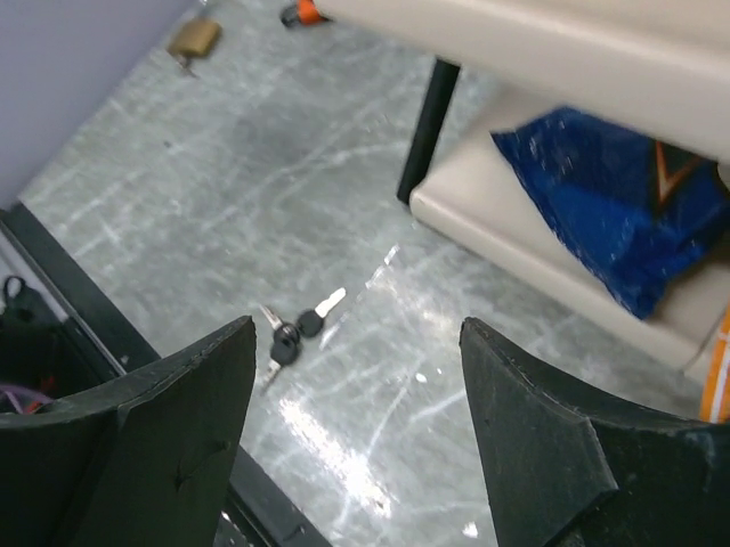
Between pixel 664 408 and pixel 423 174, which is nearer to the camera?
pixel 664 408

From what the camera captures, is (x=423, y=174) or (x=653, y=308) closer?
(x=653, y=308)

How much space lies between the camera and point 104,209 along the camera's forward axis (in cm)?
53.5

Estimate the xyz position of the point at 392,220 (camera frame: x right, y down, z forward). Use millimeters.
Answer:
(18, -45, 406)

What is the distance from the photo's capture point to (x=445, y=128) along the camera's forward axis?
0.43 metres

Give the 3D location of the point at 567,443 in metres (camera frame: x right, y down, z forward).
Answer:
(0.029, 0.026, 0.066)

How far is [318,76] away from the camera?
1.669 ft

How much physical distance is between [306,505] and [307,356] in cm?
11.4

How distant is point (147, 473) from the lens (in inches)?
3.09

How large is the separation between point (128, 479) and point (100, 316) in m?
0.47

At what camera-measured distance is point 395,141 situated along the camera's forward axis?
0.44 metres

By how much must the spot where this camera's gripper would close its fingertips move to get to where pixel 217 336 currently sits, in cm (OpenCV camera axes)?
(-3.8, 0.0, -2.6)

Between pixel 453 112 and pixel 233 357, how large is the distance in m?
0.37

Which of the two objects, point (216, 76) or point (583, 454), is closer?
point (583, 454)

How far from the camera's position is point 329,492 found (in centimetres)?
33.3

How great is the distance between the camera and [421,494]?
313mm

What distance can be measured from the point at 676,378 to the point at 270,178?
393 mm

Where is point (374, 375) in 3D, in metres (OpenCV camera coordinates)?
(0.001, 0.083, 0.356)

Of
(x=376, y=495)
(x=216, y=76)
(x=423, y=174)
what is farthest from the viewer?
(x=216, y=76)

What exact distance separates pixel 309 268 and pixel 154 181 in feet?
0.82

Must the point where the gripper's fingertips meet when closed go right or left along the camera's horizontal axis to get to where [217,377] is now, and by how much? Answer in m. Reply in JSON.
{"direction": "left", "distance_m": 0.033}

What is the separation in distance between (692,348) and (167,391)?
302 millimetres

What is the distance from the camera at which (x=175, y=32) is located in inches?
25.06

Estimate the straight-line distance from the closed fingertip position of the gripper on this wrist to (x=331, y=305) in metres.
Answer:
0.24

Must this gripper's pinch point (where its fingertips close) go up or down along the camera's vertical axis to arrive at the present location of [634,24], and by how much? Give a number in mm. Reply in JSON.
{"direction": "up", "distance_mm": 94}

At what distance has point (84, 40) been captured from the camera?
23.57 inches

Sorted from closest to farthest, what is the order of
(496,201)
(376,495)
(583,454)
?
(583,454)
(376,495)
(496,201)
